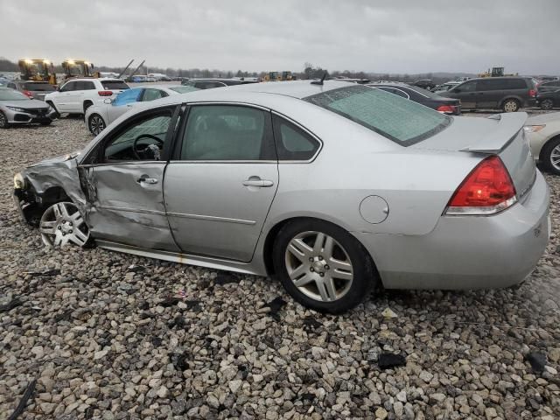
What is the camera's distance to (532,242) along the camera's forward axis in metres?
2.26

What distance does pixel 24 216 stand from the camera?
4340 mm

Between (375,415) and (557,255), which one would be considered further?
(557,255)

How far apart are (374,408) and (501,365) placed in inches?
31.9

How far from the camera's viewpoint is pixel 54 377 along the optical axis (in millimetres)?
2367

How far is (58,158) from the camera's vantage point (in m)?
4.07

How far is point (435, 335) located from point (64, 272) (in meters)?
3.03

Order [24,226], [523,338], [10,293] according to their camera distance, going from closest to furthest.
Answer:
[523,338] → [10,293] → [24,226]

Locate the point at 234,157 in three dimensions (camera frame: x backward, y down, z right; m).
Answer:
(-2.84, -0.36, -0.31)

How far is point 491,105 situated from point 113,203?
18156mm

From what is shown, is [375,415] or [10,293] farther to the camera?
[10,293]

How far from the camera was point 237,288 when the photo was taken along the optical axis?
10.7 feet

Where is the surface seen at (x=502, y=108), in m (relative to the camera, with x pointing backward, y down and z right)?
(-17.69, -4.36, 9.60)

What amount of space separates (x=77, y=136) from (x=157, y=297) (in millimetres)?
11198

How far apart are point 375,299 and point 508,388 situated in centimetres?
100

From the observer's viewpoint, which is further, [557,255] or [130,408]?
[557,255]

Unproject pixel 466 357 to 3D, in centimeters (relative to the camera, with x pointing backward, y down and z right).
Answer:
(-240, 86, 109)

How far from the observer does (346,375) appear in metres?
2.31

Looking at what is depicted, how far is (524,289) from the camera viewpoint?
302cm

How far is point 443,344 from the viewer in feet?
8.25

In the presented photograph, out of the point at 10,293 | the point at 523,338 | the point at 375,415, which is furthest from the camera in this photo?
the point at 10,293

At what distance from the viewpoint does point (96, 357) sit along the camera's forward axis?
8.30 ft

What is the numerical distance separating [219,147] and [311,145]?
0.74 m
